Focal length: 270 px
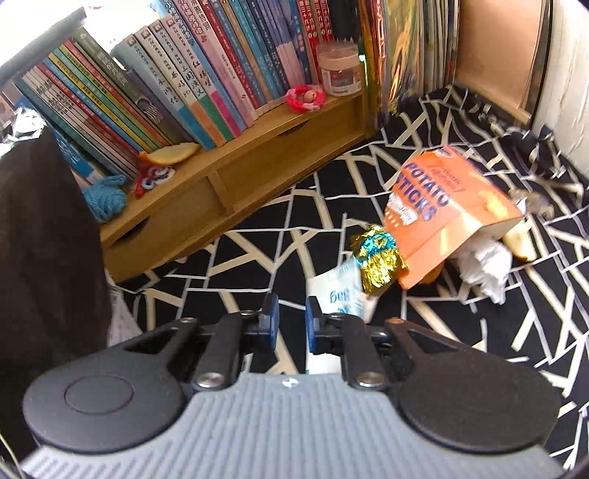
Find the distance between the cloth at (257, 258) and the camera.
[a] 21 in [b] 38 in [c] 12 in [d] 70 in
[c] 12 in

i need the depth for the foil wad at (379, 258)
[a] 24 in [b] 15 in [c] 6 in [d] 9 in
[d] 9 in

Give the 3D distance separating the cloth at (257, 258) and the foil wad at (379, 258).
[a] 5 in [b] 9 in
[a] 5 in

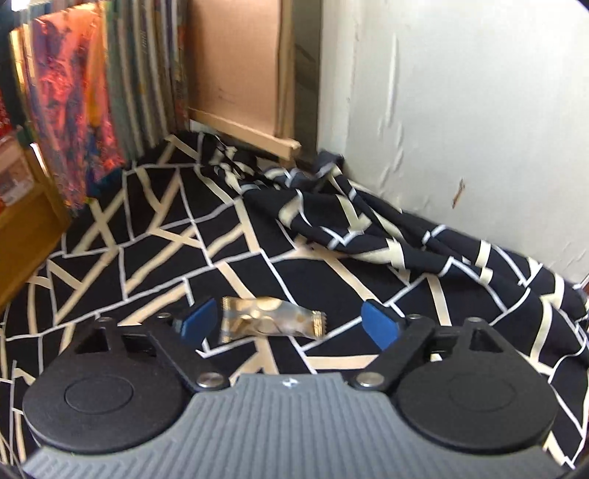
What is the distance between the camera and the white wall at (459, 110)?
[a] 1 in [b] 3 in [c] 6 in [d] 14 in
[c] 6 in

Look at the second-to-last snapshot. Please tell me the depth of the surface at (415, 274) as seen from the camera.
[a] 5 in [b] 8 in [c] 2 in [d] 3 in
[b] 8 in

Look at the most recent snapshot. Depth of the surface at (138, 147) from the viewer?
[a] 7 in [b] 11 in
[b] 11 in

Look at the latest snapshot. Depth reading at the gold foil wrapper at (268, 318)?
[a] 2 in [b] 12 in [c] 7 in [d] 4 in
[c] 7 in

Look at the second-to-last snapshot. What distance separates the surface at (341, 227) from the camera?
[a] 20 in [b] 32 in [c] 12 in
[c] 12 in

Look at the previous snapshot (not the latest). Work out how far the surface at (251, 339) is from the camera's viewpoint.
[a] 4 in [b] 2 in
[a] 4 in

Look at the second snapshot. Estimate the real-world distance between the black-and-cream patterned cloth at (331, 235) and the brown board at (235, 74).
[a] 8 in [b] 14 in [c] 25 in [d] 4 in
[a] 8 in

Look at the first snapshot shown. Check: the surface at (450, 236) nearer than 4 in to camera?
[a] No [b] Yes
[a] No

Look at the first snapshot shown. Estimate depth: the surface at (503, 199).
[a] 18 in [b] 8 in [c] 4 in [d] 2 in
[b] 8 in

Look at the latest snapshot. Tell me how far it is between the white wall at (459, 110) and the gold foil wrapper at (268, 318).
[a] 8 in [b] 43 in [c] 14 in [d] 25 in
[a] 8 in

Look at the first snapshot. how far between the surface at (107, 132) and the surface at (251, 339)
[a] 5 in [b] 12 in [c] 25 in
[b] 12 in

